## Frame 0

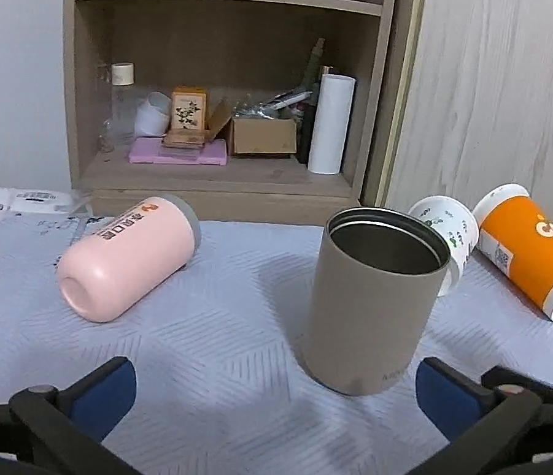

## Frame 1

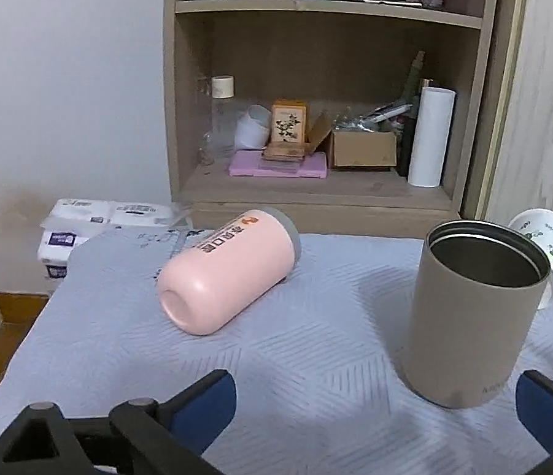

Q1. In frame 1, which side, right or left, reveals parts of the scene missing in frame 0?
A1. Left.

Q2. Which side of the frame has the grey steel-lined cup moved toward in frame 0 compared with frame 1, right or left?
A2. Left.

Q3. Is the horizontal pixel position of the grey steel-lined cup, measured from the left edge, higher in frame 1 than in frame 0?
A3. Yes.

